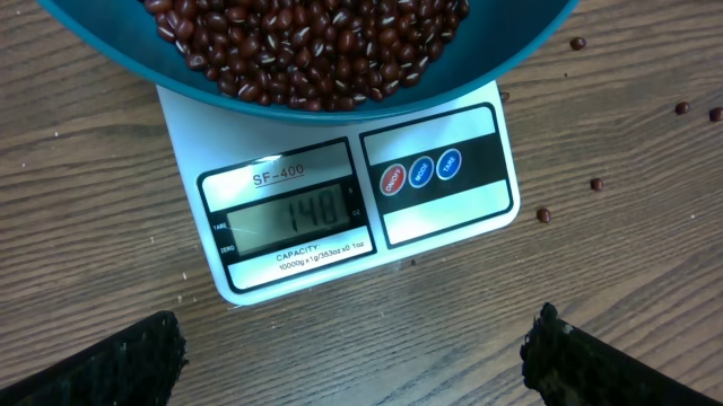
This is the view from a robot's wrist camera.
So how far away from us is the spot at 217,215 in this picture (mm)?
159 millimeters.
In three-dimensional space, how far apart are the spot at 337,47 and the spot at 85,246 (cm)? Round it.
14 centimeters.
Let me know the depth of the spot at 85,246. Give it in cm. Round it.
17 centimeters.
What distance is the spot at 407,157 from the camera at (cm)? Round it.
17 centimeters.
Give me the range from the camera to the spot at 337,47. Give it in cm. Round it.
13 centimeters.
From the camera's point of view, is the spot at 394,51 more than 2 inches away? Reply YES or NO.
YES.
